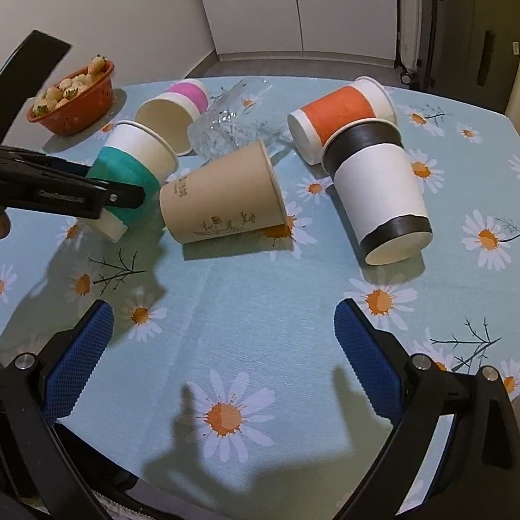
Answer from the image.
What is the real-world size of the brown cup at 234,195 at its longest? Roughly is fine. Approximately 87 millimeters
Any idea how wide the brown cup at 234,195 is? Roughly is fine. Approximately 56 millimeters
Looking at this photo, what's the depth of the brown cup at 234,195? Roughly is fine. Approximately 195 millimeters
